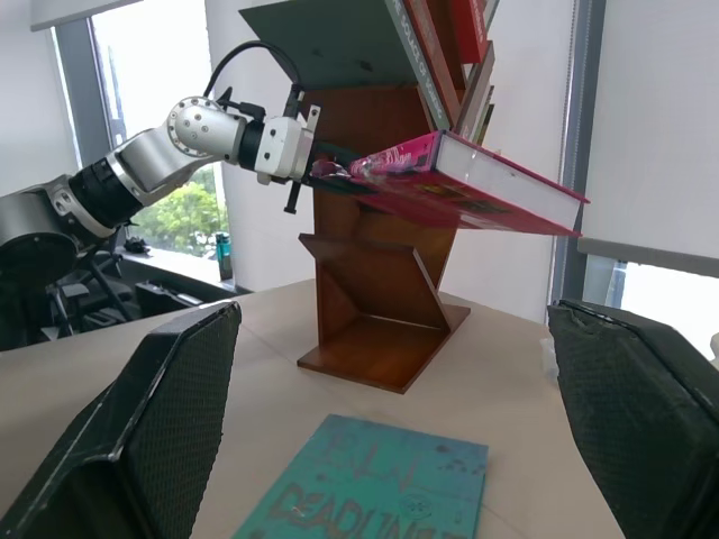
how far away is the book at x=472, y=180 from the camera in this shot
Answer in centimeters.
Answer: 26.7 centimeters.
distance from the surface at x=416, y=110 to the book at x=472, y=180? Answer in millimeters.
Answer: 224 millimeters.
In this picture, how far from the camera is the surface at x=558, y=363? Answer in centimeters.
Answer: 9.7 centimeters.
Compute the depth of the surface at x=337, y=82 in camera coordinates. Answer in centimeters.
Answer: 45.8 centimeters.
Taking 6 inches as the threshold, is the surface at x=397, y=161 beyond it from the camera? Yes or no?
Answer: Yes.
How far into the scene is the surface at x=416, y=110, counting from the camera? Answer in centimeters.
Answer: 46.1 centimeters.
